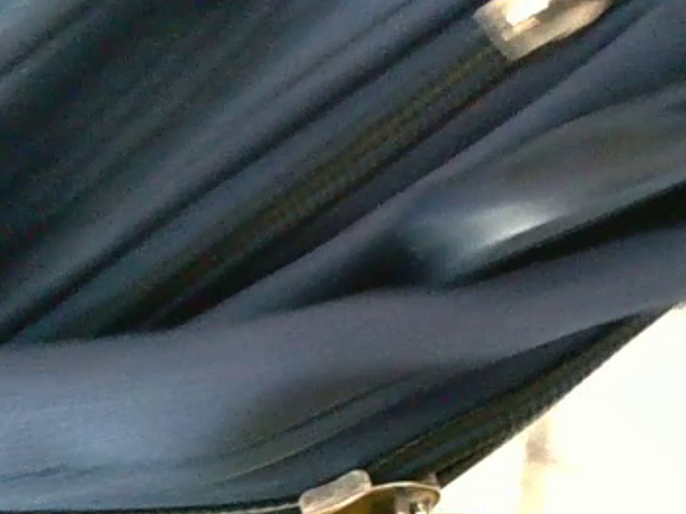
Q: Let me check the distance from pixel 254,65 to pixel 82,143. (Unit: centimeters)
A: roughly 2.9 cm
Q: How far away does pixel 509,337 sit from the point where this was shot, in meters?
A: The depth is 0.087 m.
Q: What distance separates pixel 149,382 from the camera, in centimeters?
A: Its depth is about 9.1 cm.
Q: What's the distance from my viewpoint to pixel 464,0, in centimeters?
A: Roughly 9.8 cm from the viewpoint.
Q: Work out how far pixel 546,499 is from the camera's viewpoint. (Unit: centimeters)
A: Depth: 15.9 cm.
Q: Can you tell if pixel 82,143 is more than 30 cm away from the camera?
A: nope
